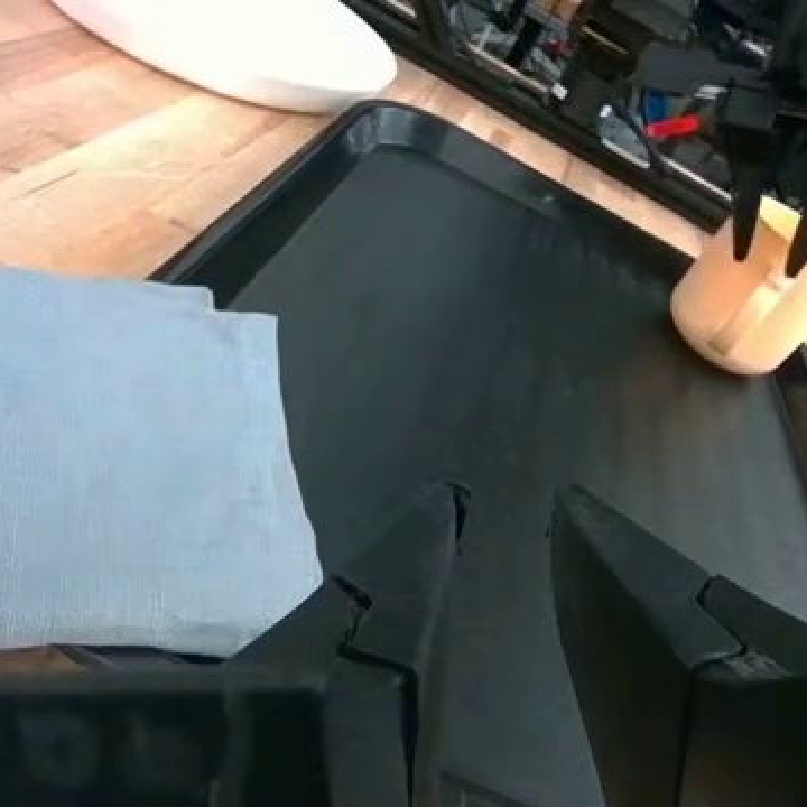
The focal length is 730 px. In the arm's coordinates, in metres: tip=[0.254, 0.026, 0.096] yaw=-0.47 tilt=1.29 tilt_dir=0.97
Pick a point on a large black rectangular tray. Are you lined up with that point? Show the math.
Large black rectangular tray: pixel (494, 370)
Going straight down, the gripper lands at: (328, 795)
Error right in the image ≈ 0.057 m
Error up in the image ≈ 0.207 m
Image right, in the arm's axes = (cos(yaw), sin(yaw)) = (cos(-0.47), sin(-0.47)) = (0.892, -0.453)
Image up, in the arm's axes = (-sin(yaw), cos(yaw)) = (0.453, 0.892)
Move = error right × image right + error up × image up = 0.057 × (0.892, -0.453) + 0.207 × (0.453, 0.892) = (0.145, 0.159) m
Goal = tip + move = (0.254, 0.026) + (0.145, 0.159) = (0.399, 0.185) m
Distance to move = √(0.145² + 0.159²) = 0.215 m
Lined up (within 0.02 m)? 0.215 ≥ 0.02, so no
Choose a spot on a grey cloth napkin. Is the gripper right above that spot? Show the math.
Grey cloth napkin: pixel (16, 485)
Going straight down, the gripper lands at: (328, 795)
Error right in the image ≈ -0.091 m
Error up in the image ≈ 0.057 m
Image right, in the arm's axes = (cos(yaw), sin(yaw)) = (cos(-0.47), sin(-0.47)) = (0.892, -0.453)
Image up, in the arm's axes = (-sin(yaw), cos(yaw)) = (0.453, 0.892)
Move = error right × image right + error up × image up = -0.091 × (0.892, -0.453) + 0.057 × (0.453, 0.892) = (-0.055, 0.092) m
Goal = tip + move = (0.254, 0.026) + (-0.055, 0.092) = (0.199, 0.118) m
Distance to move = √((-0.055)² + 0.092²) = 0.107 m
Lined up (within 0.02 m)? 0.107 ≥ 0.02, so no
